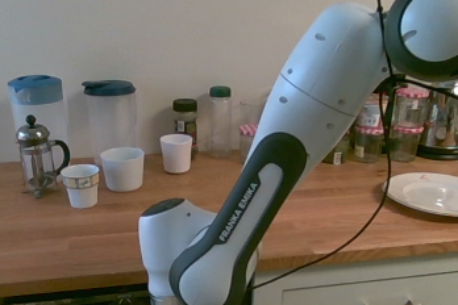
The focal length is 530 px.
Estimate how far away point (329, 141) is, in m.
0.631
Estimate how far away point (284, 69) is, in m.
0.636
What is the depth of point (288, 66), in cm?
62.8
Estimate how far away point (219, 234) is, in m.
0.638
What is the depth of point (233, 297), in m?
0.656
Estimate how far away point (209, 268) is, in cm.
64.5
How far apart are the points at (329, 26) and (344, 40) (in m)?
0.024
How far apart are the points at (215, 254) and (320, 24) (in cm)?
29.5
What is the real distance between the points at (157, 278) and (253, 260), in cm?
14.7
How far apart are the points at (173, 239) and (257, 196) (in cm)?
17.5
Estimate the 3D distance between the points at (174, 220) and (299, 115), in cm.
23.5
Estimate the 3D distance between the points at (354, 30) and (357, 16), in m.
0.017
